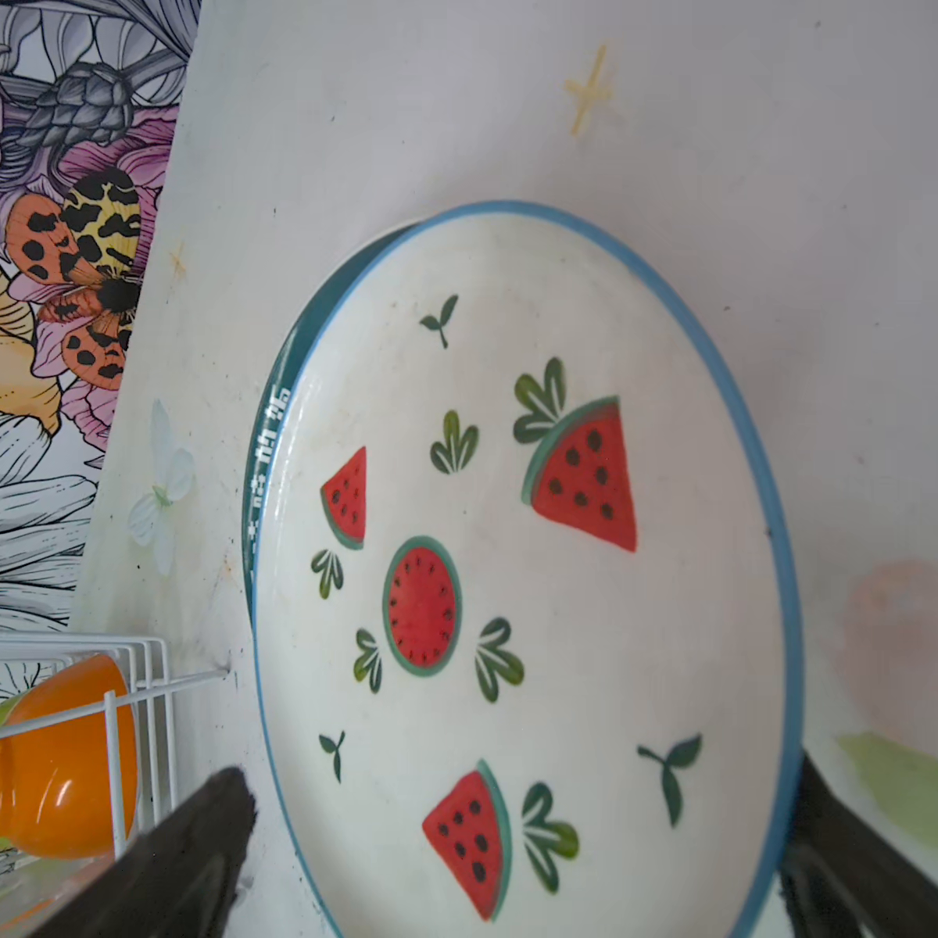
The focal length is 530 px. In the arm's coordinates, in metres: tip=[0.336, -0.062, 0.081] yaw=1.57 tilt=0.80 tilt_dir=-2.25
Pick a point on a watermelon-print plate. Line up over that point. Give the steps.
Watermelon-print plate: pixel (519, 561)
Spot straight below the gripper: (598, 726)
Offset right in the picture ≈ -0.027 m
Offset up in the picture ≈ 0.033 m
Picture right, in the arm's axes = (cos(yaw), sin(yaw)) = (cos(1.57), sin(1.57)) = (0.001, 1.000)
Picture up, in the arm's axes = (-sin(yaw), cos(yaw)) = (-1.000, 0.001)
Move = offset right · picture right + offset up · picture up = -0.027 · (0.001, 1.000) + 0.033 · (-1.000, 0.001) = (-0.033, -0.027) m
Target = tip + move = (0.336, -0.062) + (-0.033, -0.027) = (0.303, -0.089) m
Length of the move = √((-0.033)² + (-0.027)²) = 0.043 m
Lined up to begin with (within 0.02 m)? 0.043 ≥ 0.02, so no
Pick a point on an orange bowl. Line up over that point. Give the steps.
Orange bowl: pixel (45, 776)
Spot straight below the gripper: (598, 726)
Offset right in the picture ≈ -0.325 m
Offset up in the picture ≈ -0.094 m
Picture right, in the arm's axes = (cos(yaw), sin(yaw)) = (cos(1.57), sin(1.57)) = (0.001, 1.000)
Picture up, in the arm's axes = (-sin(yaw), cos(yaw)) = (-1.000, 0.001)
Move = offset right · picture right + offset up · picture up = -0.325 · (0.001, 1.000) + (-0.094) · (-1.000, 0.001) = (0.094, -0.325) m
Target = tip + move = (0.336, -0.062) + (0.094, -0.325) = (0.430, -0.387) m
Length of the move = √(0.094² + (-0.325)²) = 0.338 m
Lined up to begin with (within 0.02 m)? 0.338 ≥ 0.02, so no
